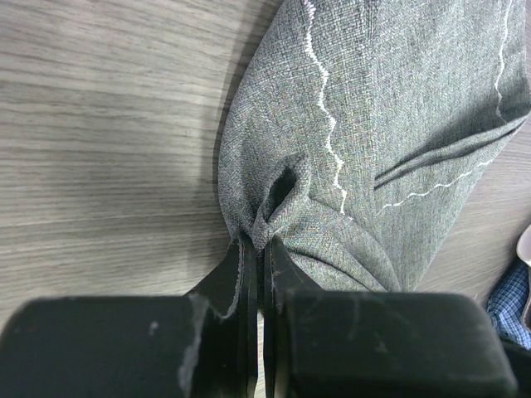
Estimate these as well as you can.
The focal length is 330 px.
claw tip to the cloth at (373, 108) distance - 9.8 centimeters.
